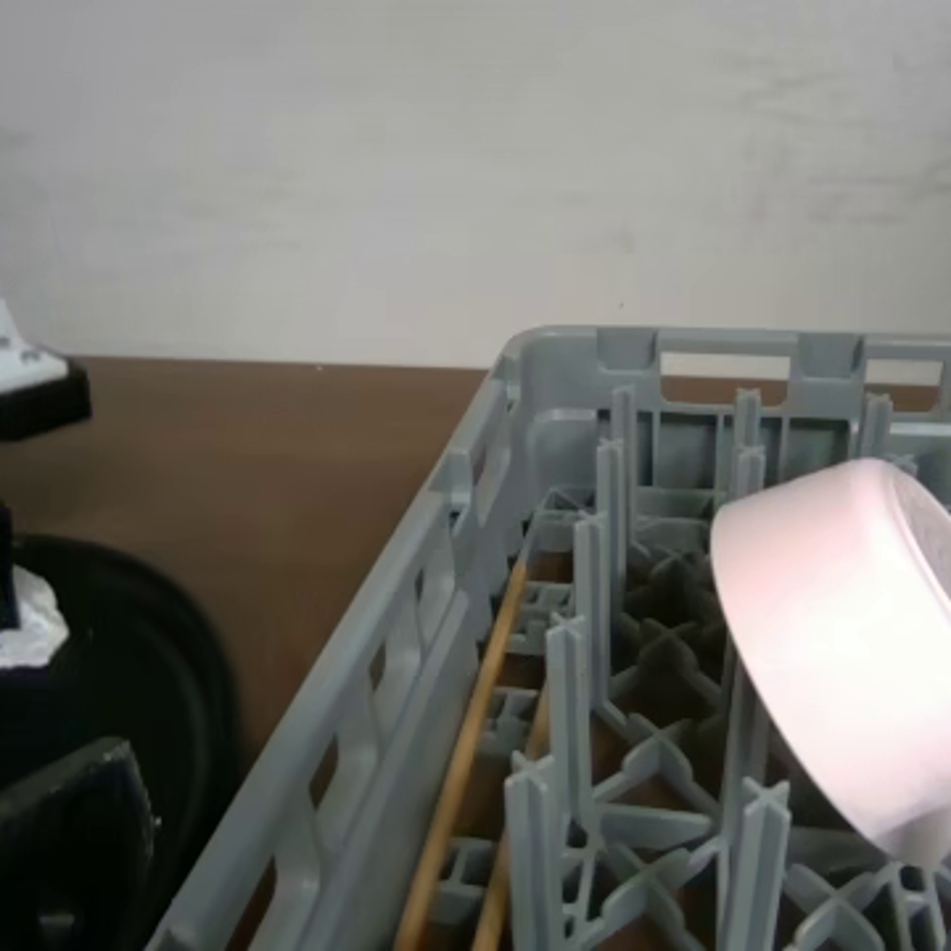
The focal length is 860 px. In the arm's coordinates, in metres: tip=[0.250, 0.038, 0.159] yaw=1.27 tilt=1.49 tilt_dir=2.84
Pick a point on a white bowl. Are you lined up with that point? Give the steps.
White bowl: at (880, 632)
Spot straight below the gripper: below the image
Offset right in the image ≈ 0.080 m
Offset up in the image ≈ 0.101 m
Image right, in the arm's axes = (cos(yaw), sin(yaw)) = (cos(1.27), sin(1.27)) = (0.296, 0.955)
Image up, in the arm's axes = (-sin(yaw), cos(yaw)) = (-0.955, 0.296)
Move = offset right × image right + offset up × image up = 0.080 × (0.296, 0.955) + 0.101 × (-0.955, 0.296) = (-0.073, 0.106) m
New position = tip + move = (0.250, 0.038) + (-0.073, 0.106) = (0.177, 0.144) m
Distance to move = √((-0.073)² + 0.106²) = 0.129 m
Lined up (within 0.02 m)? 0.129 ≥ 0.02, so no
